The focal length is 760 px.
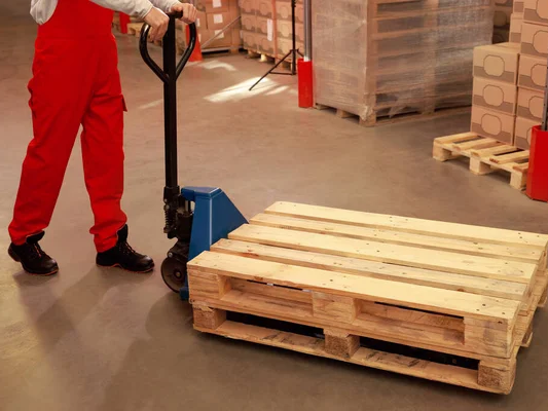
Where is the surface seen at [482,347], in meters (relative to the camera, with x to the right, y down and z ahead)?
(0.76, 0.52, 2.76)

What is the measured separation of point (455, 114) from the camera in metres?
7.25

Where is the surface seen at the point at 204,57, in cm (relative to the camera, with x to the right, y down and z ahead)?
(-103, -219, 1124)

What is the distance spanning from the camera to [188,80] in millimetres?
9485

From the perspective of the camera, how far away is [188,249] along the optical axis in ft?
12.0

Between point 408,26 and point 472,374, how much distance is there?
453 cm

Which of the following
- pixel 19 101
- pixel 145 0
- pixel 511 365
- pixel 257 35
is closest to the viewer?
pixel 511 365

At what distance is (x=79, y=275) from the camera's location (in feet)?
13.6

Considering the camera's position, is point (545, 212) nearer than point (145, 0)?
No

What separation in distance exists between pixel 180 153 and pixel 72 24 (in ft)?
9.61

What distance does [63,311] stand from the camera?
147 inches

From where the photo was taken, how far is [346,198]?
5.15m

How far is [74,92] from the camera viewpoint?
145 inches

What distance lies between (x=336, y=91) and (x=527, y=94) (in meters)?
2.28

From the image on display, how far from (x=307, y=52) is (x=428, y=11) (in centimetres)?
127

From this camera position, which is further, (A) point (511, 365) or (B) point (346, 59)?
(B) point (346, 59)

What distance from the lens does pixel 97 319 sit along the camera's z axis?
365 cm

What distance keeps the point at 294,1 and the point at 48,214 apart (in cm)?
571

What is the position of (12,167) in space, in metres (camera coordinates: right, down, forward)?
(-2.11, -0.30, 6.18)

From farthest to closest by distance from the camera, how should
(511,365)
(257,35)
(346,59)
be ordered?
(257,35), (346,59), (511,365)

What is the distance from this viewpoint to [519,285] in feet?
9.67

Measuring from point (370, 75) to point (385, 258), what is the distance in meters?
3.76

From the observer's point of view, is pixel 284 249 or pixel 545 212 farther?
pixel 545 212
